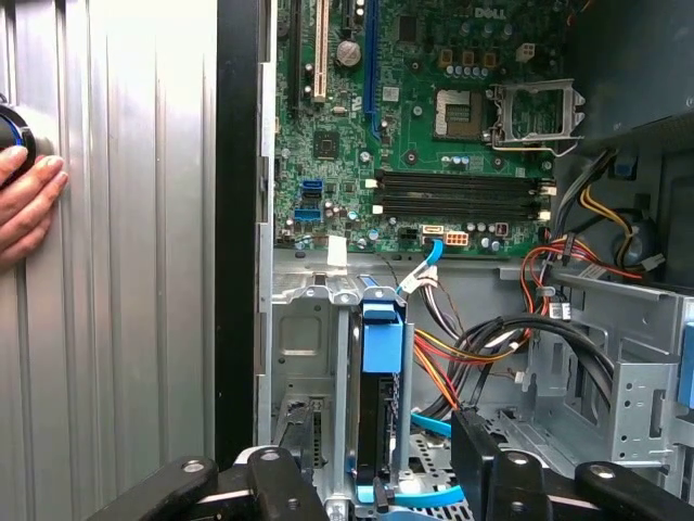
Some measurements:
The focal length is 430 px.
- Checking: how far is the spot at pixel (239, 252) from the disk located at (374, 429)?
(A) 55 cm
(B) 12 cm
(C) 26 cm
- B
- The disk located at (374, 429) nearer to the lens than the spot at pixel (146, 348)?
(A) Yes
(B) No
- A
- What's the camera depth reading for the spot at pixel (43, 502)?
(A) 38 cm
(B) 20 cm
- A
- What distance is there between the spot at pixel (146, 348) and the spot at pixel (43, 502)?
(A) 26 cm
(B) 17 cm
- B
- What's nearer the camera in this picture, the spot at pixel (556, 488) or the spot at pixel (414, 139)?
(A) the spot at pixel (414, 139)
(B) the spot at pixel (556, 488)
- B
- quick q: the spot at pixel (361, 33) farther from cam than the spot at pixel (239, 252)?
(A) No
(B) Yes
- B
- Is the spot at pixel (38, 167) more than 15 cm from where the picture was taken?
(A) No
(B) Yes
- B
